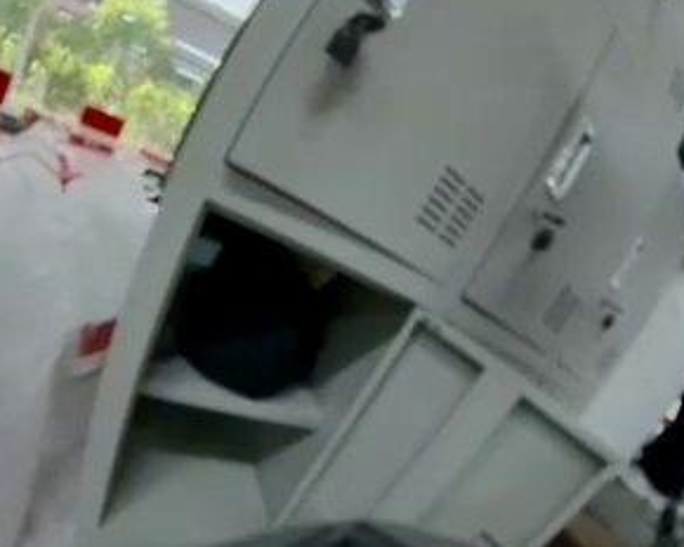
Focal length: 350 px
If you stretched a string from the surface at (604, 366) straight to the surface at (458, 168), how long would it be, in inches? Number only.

24.9

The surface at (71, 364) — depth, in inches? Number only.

16.1

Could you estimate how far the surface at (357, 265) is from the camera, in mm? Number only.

337

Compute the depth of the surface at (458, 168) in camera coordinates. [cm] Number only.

34.4

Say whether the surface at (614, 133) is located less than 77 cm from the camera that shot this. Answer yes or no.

Yes.

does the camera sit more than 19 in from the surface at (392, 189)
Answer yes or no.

No.

